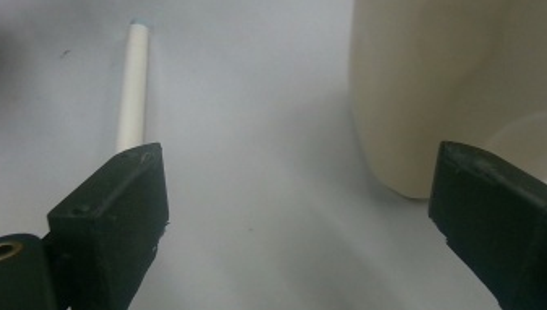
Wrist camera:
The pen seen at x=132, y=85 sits 7.6 in from the camera.
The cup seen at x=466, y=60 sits 3.8 in from the camera.
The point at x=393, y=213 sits 5.9 in from the camera.
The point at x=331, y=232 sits 5.8 in from the camera.
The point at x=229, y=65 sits 8.3 in from the camera.
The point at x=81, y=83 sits 8.3 in from the camera.
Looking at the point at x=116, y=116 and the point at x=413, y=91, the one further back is the point at x=116, y=116.
